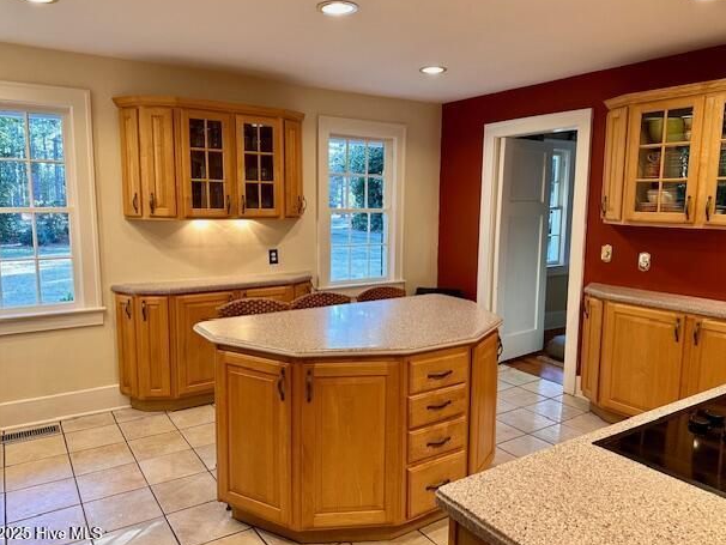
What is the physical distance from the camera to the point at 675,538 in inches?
38.3

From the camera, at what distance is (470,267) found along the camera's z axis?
202 inches

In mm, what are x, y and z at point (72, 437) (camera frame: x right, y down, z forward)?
(-1845, 1050, 3431)

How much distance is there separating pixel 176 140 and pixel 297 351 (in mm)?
2190

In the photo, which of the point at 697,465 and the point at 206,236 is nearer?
the point at 697,465

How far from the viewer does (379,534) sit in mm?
2417

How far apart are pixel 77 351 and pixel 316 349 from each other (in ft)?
7.80

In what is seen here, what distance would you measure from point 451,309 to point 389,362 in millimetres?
883

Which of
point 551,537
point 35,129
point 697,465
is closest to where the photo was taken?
point 551,537

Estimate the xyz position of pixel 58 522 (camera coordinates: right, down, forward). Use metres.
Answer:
(-1.42, 1.17, 2.52)

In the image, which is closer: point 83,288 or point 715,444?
point 715,444

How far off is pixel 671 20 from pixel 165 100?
120 inches

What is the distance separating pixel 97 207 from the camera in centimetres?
372

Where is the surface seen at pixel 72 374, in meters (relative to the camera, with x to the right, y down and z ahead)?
(-2.01, 0.71, 3.74)

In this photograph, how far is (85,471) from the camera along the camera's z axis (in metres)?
3.00

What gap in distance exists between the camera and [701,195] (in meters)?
3.20

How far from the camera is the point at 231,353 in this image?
7.76 ft

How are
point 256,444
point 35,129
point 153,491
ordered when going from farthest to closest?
1. point 35,129
2. point 153,491
3. point 256,444

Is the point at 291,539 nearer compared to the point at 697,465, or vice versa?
the point at 697,465

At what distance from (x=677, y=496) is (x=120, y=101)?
3.77 m

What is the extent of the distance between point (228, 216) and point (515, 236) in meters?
2.66

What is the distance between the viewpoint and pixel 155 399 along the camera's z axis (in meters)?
3.83

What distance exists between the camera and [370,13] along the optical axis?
2753 mm
